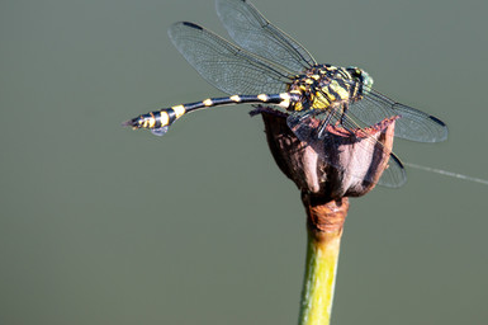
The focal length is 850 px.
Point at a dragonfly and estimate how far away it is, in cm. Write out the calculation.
Location: (285, 85)
Edges: (169, 34), (445, 139)
Size in pixels = sqrt((445 - 169)**2 + (139 - 34)**2) = 295 px
Real size ~ 8.4 cm
Distance from the camera = focal length * real size / size in pixels = 850 * 8.4 / 295 = 24.2 cm
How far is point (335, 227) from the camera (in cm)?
17.9
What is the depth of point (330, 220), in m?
0.179
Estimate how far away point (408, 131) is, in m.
0.228
